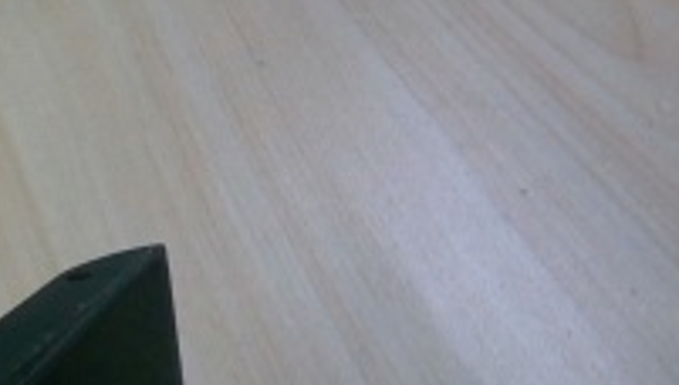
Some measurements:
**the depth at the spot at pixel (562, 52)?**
About 0.163 meters

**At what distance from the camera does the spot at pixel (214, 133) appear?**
About 0.168 meters

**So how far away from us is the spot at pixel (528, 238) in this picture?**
About 0.139 meters

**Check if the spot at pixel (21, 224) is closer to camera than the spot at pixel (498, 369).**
No

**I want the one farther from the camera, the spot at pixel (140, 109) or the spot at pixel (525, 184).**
The spot at pixel (140, 109)

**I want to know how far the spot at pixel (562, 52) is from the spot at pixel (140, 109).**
About 0.097 meters

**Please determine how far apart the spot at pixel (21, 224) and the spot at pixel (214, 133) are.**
About 0.043 meters

